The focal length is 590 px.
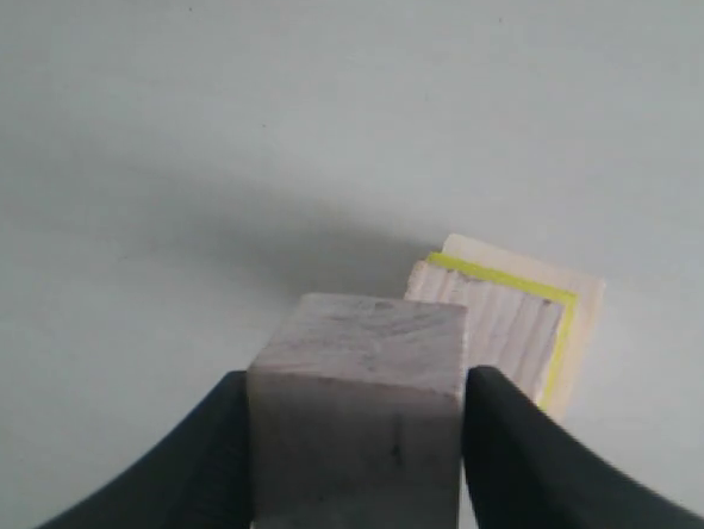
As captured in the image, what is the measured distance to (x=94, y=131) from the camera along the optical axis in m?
0.48

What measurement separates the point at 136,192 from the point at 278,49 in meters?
0.16

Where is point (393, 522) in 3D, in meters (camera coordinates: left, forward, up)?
(-0.007, 0.103, -0.044)

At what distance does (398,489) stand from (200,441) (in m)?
0.03

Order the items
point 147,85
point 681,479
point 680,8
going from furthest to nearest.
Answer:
point 147,85
point 680,8
point 681,479

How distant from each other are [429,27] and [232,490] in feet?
1.23

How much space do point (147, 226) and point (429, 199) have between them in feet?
0.72

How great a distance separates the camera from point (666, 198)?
1.148 ft

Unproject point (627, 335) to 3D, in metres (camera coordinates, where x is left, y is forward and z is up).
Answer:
(-0.161, 0.347, -0.041)

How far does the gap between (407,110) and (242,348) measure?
204 mm

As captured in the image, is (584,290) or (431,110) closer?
(584,290)

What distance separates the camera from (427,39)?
1.332 ft

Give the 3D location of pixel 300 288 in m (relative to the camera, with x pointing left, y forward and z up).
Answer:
(0.036, 0.412, -0.017)

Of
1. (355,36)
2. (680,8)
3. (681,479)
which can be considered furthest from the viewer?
(355,36)

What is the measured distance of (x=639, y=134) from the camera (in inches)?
14.12

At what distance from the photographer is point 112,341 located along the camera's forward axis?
17.84 inches

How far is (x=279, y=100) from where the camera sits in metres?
0.43

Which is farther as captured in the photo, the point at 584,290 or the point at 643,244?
the point at 643,244

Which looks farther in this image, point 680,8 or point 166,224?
point 166,224

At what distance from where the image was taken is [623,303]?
1.148 ft

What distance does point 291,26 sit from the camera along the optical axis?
1.441 ft

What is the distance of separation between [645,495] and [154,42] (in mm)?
492

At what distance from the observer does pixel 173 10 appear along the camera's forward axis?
0.47 meters
